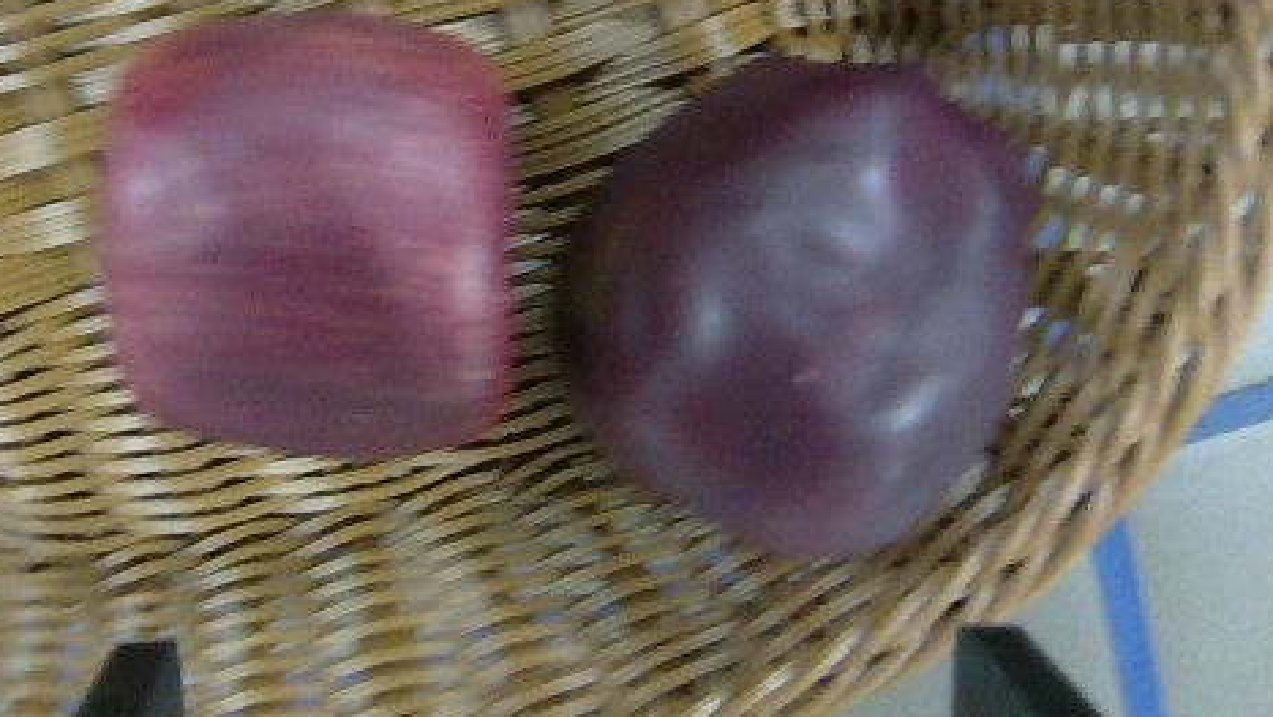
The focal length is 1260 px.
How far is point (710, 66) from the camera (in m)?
0.261
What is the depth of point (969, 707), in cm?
14.2
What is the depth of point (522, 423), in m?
0.274
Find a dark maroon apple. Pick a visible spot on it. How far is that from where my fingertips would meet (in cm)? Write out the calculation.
Where the fingertips would meet: pixel (562, 669), depth ≈ 16.0 cm
Dark maroon apple: pixel (306, 170), depth ≈ 18.7 cm
Ahead = object depth − fingertip depth = 18.7 − 16.0 = 2.7 cm
Right of the fingertips ≈ -3.6 cm
Down from the fingertips ≈ -6.4 cm
Total distance = √(ahead² + right² + down²) = √(2.7² + (-3.6)² + (-6.4)²) = 7.8 cm
